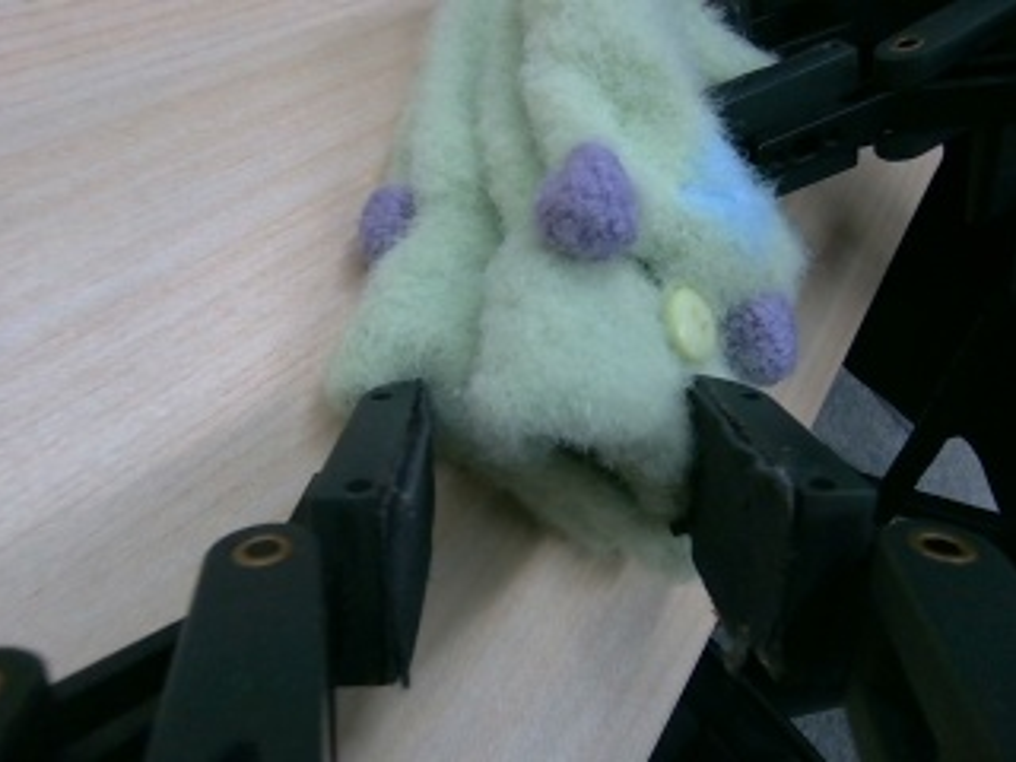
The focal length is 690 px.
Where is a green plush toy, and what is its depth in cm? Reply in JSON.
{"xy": [585, 249], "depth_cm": 10.5}
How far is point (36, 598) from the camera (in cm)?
8.1
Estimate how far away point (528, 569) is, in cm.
11.6
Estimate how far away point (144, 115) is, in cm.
11.4
